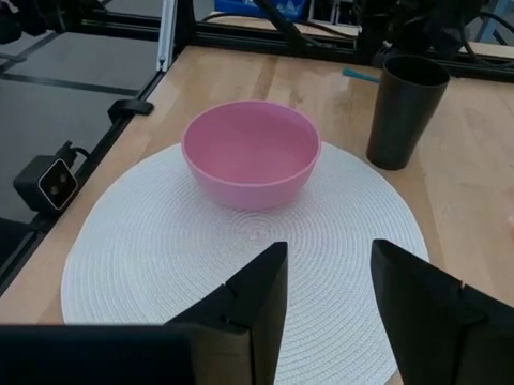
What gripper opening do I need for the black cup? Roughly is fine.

about 65 millimeters

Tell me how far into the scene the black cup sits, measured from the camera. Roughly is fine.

about 404 millimeters

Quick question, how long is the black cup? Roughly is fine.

about 142 millimeters

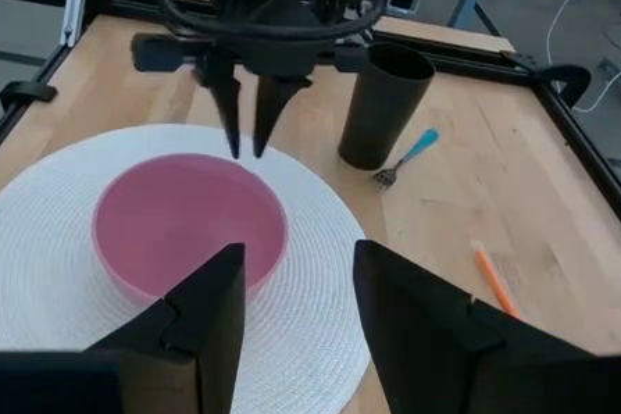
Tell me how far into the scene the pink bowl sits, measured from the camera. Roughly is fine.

about 402 millimeters

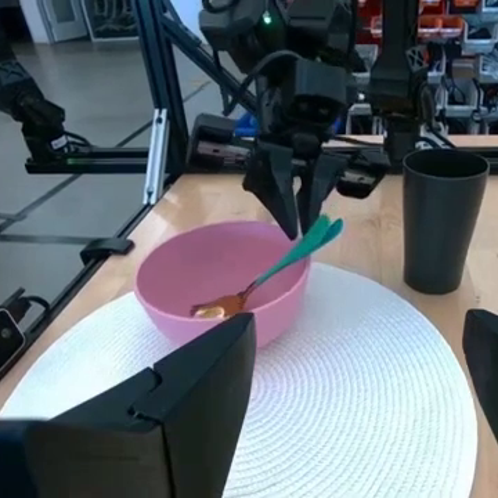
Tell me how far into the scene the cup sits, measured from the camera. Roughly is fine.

about 392 millimeters

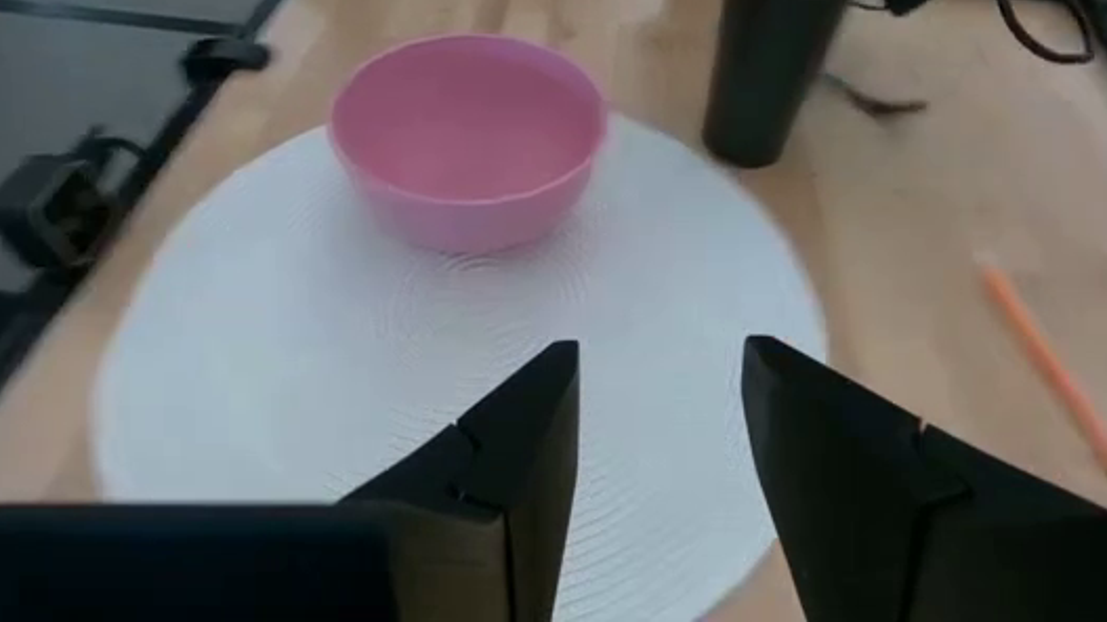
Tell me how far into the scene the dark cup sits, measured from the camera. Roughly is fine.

about 406 millimeters

